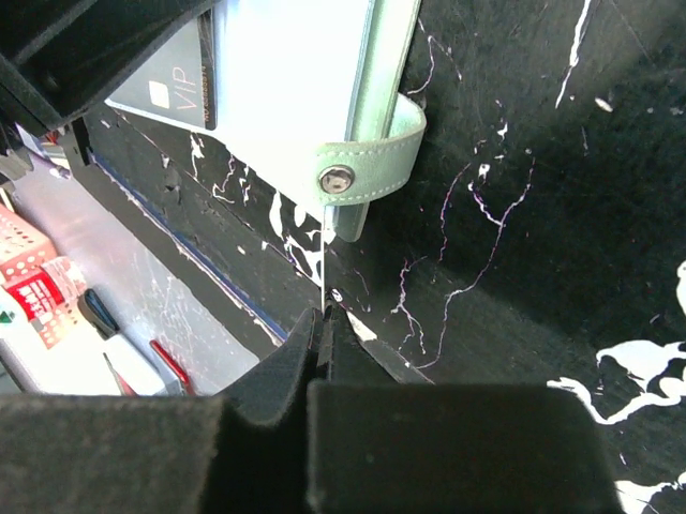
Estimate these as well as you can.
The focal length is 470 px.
What is the distance between the camera and the point at (540, 265)? [millimeters] Digits only.
137

Which has the lower depth value, the point at (116, 323) or the point at (11, 363)?
point at (116, 323)

How far off is the point at (554, 186) from whoever took this picture? [millimeters] Digits only.
123

Guess how far the point at (369, 275) is from the lens. [millimeters] Digits only.
198

Let me know the depth of the point at (685, 410). [millimeters] Digits only.
127

How far is the point at (505, 120) from me, looking through this camera? [millimeters] Digits only.
123

